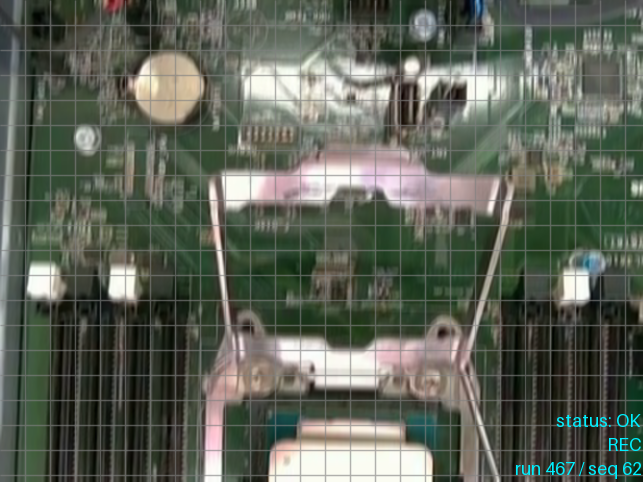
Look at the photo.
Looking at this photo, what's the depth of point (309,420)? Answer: ~15 centimeters.
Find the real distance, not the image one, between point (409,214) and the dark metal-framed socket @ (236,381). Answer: ~7 centimeters.
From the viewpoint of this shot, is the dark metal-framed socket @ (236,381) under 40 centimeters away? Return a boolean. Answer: True
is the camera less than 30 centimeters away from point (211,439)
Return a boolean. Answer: True
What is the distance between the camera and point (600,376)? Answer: ~16 centimeters.
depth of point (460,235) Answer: ~17 centimeters.
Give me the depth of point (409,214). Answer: ~17 centimeters.
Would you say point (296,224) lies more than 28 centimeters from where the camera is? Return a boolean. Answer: False
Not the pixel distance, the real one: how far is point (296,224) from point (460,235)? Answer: ~5 centimeters.
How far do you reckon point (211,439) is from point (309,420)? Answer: ~3 centimeters.
